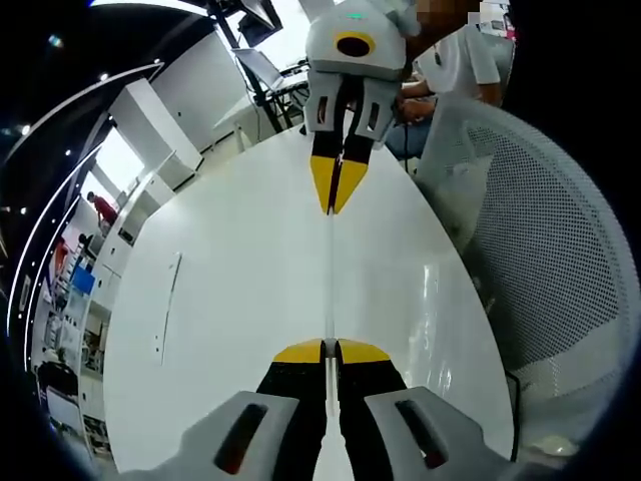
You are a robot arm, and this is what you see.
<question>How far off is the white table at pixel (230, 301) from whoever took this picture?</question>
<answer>33.2 centimetres</answer>
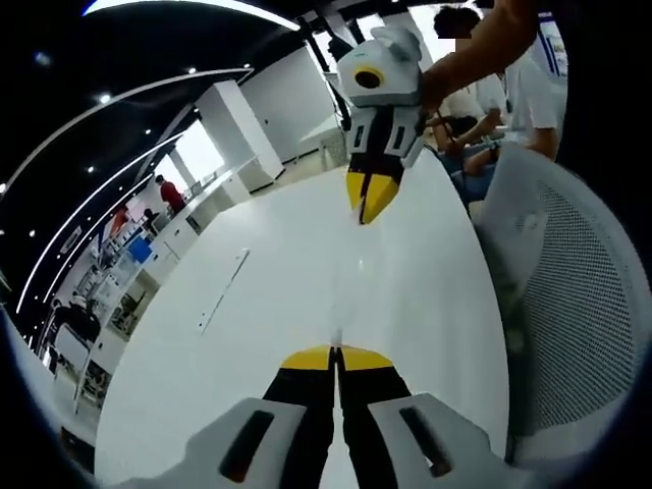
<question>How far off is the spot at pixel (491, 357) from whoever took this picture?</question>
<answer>17.5 centimetres</answer>
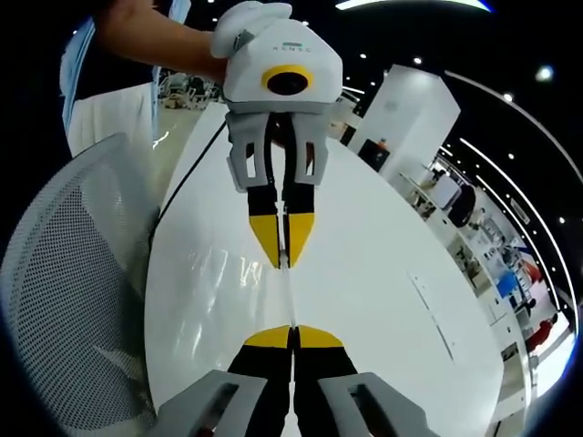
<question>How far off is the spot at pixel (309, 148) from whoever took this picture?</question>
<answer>15.1 centimetres</answer>
